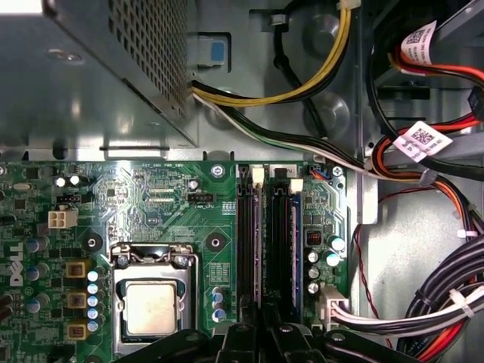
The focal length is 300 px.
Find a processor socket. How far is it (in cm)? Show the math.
Position in the image: (150, 313)
Opposite edges: (150, 280), (150, 336)
Size in the image = 336 - 280 = 56 px
True size ≈ 3.3 cm
Depth = focal length × true size / size in the image = 300 × 3.3 / 56 = 17.7 cm
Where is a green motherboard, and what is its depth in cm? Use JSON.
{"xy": [86, 226], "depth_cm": 18.2}
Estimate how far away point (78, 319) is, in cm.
17.8
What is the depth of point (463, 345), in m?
0.201
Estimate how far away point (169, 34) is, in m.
0.115
